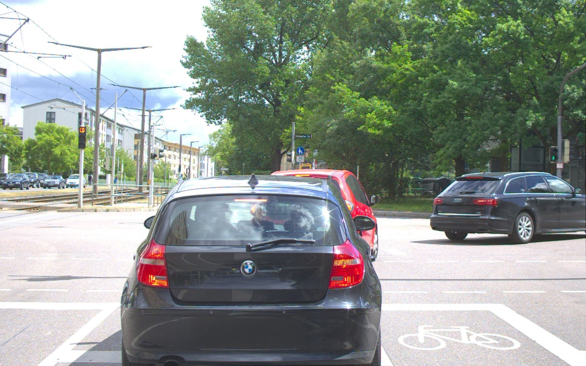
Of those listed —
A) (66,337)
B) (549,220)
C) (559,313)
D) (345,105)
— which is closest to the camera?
(66,337)

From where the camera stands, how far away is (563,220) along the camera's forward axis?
2150 cm

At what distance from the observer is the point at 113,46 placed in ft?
222

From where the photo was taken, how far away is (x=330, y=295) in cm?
622

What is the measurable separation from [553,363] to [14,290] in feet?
22.0

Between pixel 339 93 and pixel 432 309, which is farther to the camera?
pixel 339 93

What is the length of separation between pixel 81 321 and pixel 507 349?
4000 millimetres

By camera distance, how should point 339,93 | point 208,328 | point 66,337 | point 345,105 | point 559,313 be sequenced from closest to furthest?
point 208,328 → point 66,337 → point 559,313 → point 345,105 → point 339,93

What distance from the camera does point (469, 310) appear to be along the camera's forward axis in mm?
11052

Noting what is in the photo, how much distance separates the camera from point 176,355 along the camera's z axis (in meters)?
6.25

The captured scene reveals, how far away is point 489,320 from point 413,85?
40.9m

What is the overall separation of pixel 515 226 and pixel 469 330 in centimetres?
1110

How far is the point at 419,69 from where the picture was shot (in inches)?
2001

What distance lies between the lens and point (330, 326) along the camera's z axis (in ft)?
20.4

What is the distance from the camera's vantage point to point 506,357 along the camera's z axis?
834 centimetres

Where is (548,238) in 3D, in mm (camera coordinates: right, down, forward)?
(5660, 1290, 23025)

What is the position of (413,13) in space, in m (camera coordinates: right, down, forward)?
(6.34, -8.55, 54.30)

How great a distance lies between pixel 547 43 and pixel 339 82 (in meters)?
16.9

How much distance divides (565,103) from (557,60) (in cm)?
358

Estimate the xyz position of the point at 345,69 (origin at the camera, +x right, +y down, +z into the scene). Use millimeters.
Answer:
(3019, -5989, 57422)

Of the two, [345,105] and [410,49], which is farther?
[345,105]

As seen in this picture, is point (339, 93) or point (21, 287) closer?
point (21, 287)

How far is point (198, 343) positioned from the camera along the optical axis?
6.34 m
